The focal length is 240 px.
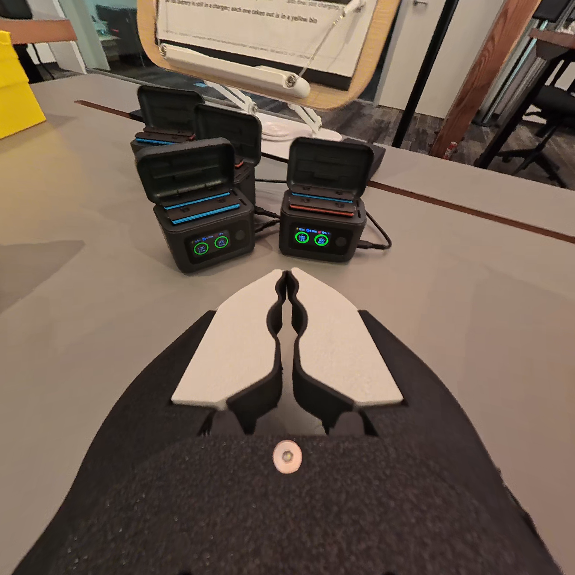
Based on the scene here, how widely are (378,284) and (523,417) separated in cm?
13.3

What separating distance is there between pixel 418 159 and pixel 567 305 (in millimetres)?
313

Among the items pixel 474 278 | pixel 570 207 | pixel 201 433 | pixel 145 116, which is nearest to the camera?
pixel 201 433

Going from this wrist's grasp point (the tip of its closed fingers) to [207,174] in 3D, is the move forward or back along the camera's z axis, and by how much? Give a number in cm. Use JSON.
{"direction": "forward", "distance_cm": 7.2}

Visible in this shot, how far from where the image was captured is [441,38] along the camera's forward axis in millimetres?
988

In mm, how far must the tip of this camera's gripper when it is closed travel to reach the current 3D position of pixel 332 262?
110

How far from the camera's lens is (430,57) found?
1030 millimetres

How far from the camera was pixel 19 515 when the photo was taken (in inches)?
4.52

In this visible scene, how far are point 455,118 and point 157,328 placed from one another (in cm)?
268.7

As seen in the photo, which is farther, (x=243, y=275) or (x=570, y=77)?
(x=570, y=77)

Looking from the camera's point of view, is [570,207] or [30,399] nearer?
[30,399]

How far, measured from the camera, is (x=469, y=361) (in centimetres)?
18.6

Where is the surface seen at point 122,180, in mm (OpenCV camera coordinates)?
(-211, -137, 308)

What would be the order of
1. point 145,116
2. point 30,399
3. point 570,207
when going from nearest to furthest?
point 30,399 < point 145,116 < point 570,207

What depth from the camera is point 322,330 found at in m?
0.086

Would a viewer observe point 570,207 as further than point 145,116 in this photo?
Yes

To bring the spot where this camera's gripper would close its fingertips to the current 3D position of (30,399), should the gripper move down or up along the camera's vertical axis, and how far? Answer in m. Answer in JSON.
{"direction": "down", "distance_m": 0.076}

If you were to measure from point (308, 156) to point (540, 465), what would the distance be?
0.276 metres

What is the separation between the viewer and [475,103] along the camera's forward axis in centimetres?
185.7

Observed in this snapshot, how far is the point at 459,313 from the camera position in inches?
8.46

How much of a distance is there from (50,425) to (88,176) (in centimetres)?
30.2

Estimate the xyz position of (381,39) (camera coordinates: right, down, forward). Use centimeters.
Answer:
(9.3, -24.5, 23.9)

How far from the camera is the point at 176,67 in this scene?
1.090 feet

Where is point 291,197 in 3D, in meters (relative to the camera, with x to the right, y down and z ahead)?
(0.003, -0.079, 0.213)

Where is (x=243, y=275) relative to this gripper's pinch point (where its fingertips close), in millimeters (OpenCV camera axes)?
(-41, -3, 79)

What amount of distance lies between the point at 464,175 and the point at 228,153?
0.400 m

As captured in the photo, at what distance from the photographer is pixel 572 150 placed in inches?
105.30
